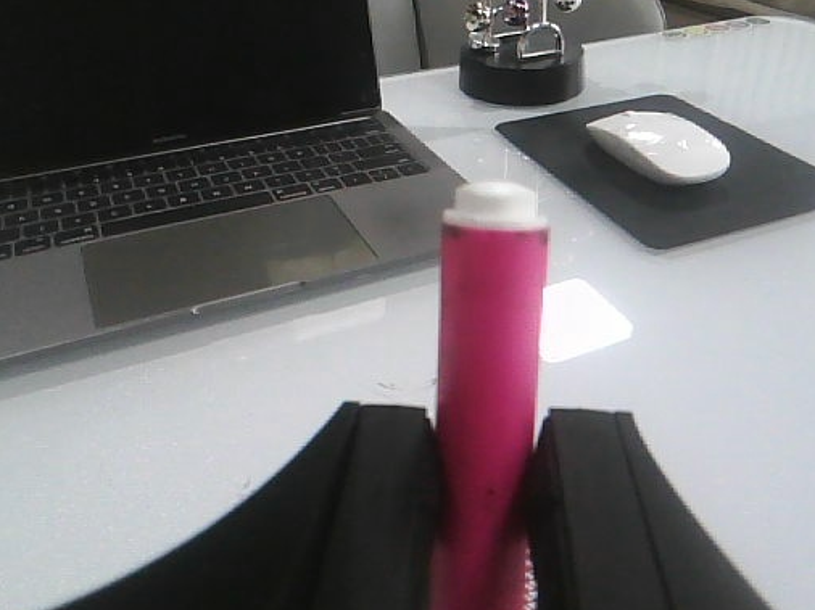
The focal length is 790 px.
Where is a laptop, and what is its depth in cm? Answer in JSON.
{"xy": [187, 150], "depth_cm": 53.0}
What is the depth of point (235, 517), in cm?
8.5
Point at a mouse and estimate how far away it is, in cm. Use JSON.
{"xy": [670, 150], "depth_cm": 50.8}
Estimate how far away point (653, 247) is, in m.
0.446
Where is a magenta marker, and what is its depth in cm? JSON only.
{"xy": [495, 232], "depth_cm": 9.9}
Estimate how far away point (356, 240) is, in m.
0.435
